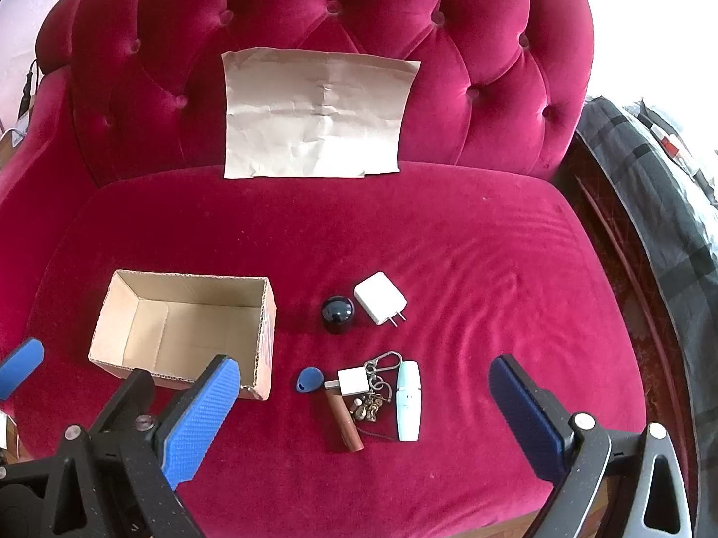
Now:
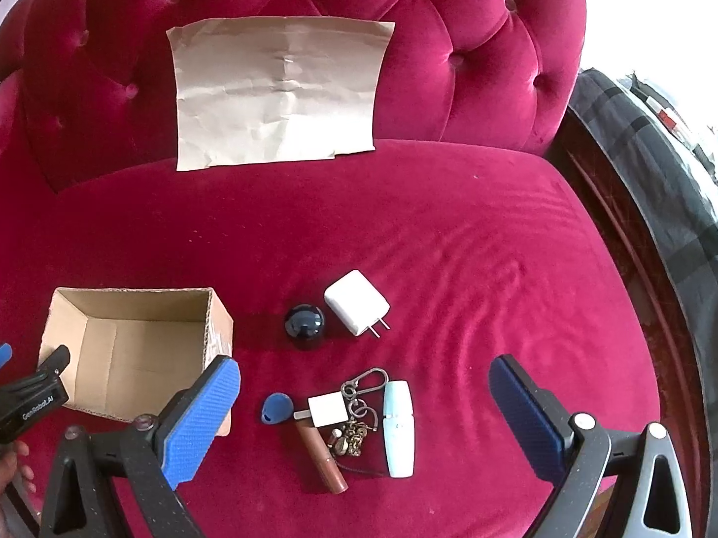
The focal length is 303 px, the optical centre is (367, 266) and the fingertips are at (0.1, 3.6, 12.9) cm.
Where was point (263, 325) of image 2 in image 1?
[302, 312]
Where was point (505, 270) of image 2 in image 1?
[504, 280]
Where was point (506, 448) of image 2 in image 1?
[497, 429]
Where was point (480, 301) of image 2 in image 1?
[481, 304]
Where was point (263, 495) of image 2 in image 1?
[291, 453]
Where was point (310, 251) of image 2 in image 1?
[343, 255]
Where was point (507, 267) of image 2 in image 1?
[506, 277]
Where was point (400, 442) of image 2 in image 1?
[409, 411]
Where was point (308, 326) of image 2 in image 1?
[341, 313]
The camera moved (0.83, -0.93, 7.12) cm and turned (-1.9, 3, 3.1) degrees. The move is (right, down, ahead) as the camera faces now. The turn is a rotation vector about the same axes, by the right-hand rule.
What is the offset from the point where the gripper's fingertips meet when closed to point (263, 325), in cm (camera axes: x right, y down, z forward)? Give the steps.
Match in image 1: (302, 312)
Lens distortion: too large to triangulate
Depth ≈ 28.0 cm
Right of the camera ≈ -10.1 cm
Down from the camera ≈ 5.7 cm
Offset = (right, down, depth) - fingertips = (-10.1, 5.7, 28.0) - (0.1, 3.6, 12.9) = (-10.2, 2.1, 15.1) cm
If I closed now, would that point be between the fingertips? no
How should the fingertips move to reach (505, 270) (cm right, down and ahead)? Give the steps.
Match in image 1: (504, 280)
Lens distortion: too large to triangulate
Depth ≈ 32.7 cm
Right of the camera ≈ 16.1 cm
Down from the camera ≈ 0.4 cm
Offset = (right, down, depth) - fingertips = (16.1, 0.4, 32.7) - (0.1, 3.6, 12.9) = (16.0, -3.2, 19.8) cm
If I closed now, would that point be between the fingertips? no
